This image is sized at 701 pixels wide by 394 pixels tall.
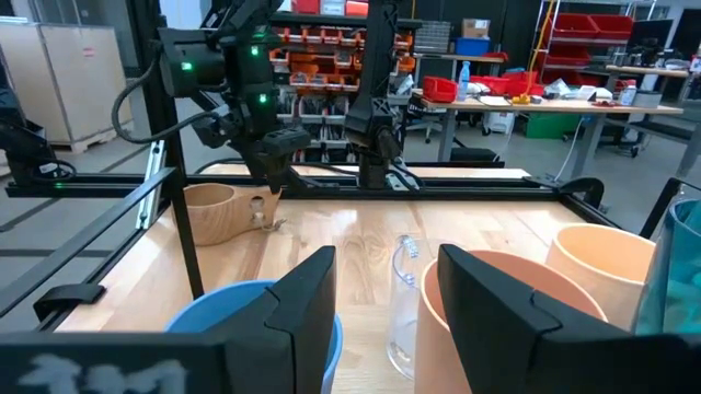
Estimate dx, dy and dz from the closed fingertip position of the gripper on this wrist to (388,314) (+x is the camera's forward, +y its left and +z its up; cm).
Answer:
(20.8, -2.2, -8.5)

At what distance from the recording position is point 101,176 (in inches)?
25.42

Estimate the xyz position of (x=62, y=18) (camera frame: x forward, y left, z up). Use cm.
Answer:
(351.7, 288.7, 180.9)

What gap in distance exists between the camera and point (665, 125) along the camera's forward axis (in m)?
3.10

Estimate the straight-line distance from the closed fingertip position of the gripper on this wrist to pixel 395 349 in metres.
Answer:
0.20

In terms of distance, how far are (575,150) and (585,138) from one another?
16.9 centimetres

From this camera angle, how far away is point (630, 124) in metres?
3.39

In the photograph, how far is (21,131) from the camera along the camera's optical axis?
54.4 cm

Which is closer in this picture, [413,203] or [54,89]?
[413,203]

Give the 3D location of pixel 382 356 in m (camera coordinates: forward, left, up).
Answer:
(0.278, -0.025, -0.124)

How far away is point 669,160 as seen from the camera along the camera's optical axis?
3613 mm

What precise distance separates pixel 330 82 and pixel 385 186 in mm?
1705

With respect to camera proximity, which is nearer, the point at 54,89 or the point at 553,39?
the point at 54,89

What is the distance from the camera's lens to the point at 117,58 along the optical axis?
3.62 m

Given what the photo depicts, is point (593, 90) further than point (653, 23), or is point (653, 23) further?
point (653, 23)

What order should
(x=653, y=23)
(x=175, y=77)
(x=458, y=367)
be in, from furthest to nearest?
(x=653, y=23) > (x=175, y=77) > (x=458, y=367)

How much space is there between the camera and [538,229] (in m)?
0.57

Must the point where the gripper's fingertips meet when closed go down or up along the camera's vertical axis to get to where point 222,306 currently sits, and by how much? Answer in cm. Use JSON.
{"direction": "down", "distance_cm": 3.8}

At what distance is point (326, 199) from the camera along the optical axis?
64.3cm

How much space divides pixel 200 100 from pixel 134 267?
0.745 ft

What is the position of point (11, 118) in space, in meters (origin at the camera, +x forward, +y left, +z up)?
(0.529, 0.511, 0.120)

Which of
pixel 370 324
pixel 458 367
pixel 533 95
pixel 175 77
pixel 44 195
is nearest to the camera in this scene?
pixel 458 367

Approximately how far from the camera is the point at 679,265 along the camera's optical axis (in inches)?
6.46

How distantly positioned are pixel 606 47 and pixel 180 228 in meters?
4.55

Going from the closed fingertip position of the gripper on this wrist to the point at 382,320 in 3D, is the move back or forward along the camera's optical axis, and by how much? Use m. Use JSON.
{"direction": "forward", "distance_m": 0.205}

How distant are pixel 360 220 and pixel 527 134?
4.00 m

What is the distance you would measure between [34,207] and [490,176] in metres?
2.92
